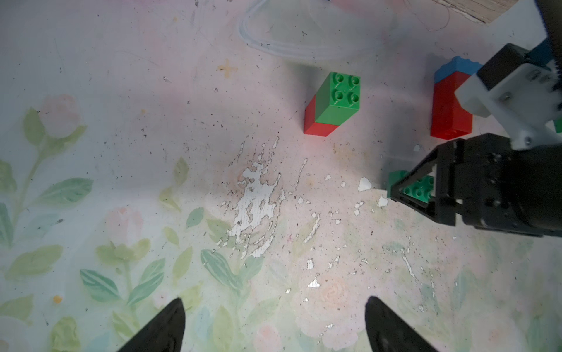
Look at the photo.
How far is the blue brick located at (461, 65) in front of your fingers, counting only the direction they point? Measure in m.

Roughly 0.251m

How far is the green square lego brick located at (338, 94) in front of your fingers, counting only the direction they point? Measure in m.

Roughly 0.143m

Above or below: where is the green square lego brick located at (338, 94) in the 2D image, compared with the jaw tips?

Above

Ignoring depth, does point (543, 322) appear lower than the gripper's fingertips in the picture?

Yes

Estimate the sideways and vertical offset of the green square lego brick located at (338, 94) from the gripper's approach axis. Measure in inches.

Right: 2.4in; up: 3.1in

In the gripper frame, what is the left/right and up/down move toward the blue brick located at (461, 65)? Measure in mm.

Right: 257mm; up: 107mm

